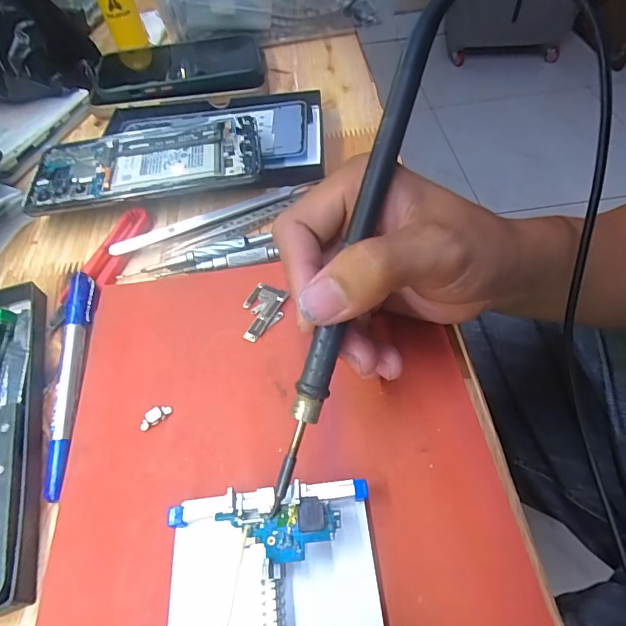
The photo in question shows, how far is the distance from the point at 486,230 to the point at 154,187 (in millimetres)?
215

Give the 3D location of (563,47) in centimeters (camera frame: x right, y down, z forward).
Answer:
(86.1, -91.5, 146.4)

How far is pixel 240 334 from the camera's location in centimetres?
23.7

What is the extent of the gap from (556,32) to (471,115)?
1.406 ft

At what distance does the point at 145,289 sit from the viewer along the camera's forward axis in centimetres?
26.2

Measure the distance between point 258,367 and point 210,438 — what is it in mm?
42

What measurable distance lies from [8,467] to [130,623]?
0.291ft

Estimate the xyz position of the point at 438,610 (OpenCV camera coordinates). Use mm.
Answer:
(47, 112, 160)

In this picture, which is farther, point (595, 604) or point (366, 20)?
point (366, 20)

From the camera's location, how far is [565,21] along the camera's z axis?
142.8 centimetres

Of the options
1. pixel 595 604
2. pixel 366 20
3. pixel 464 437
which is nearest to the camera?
pixel 464 437

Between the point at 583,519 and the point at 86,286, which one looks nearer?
the point at 86,286

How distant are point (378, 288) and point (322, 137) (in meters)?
0.24

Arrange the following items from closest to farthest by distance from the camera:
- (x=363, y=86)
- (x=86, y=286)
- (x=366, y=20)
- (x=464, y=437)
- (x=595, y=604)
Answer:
(x=464, y=437) → (x=86, y=286) → (x=595, y=604) → (x=363, y=86) → (x=366, y=20)

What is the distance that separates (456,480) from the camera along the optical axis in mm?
186

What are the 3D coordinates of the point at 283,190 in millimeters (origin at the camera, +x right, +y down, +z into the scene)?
(-21, -85, 297)

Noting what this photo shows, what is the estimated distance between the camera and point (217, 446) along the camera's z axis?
20.3 centimetres

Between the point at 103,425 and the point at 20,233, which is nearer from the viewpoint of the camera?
the point at 103,425

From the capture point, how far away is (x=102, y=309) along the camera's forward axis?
25.6 centimetres

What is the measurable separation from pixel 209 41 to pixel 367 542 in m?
0.44

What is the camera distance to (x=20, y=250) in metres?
0.29

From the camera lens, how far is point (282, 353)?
0.23 metres

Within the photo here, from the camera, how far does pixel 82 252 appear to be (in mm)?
291
